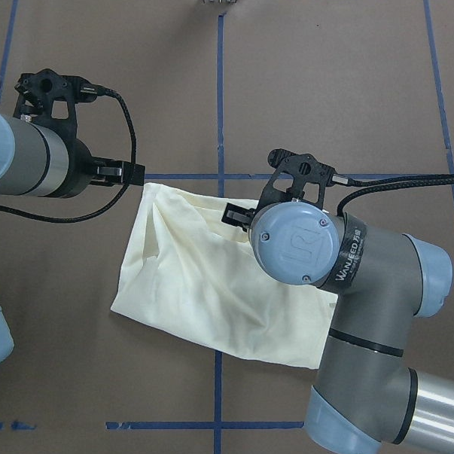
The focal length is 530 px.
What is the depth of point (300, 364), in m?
0.774
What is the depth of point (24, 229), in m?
0.860
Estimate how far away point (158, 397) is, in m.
0.768
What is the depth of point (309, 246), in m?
0.481
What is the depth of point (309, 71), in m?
0.978
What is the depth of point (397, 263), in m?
0.504
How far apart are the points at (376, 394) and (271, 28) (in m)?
0.765
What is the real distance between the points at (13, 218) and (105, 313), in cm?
22.3
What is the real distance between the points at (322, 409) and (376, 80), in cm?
68.1
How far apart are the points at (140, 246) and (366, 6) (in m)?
0.650
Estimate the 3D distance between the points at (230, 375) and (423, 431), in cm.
34.9
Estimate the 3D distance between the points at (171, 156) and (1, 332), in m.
0.484
